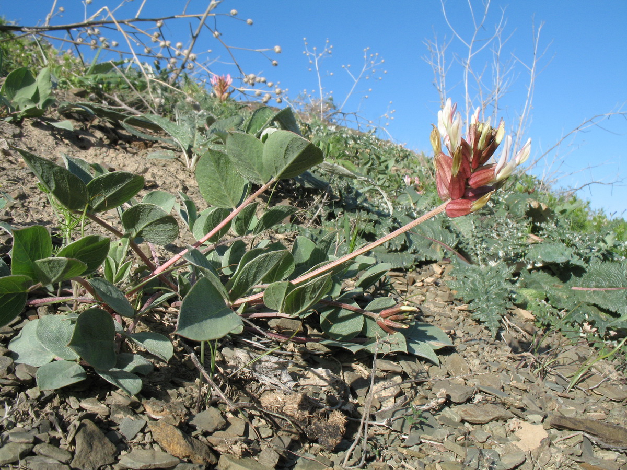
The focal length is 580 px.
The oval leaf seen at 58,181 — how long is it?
Around 4.8cm, longest side.

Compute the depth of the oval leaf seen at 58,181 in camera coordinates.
That's 30.3cm.

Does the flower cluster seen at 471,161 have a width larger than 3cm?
yes

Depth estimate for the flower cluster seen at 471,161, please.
Approximately 29.6cm.

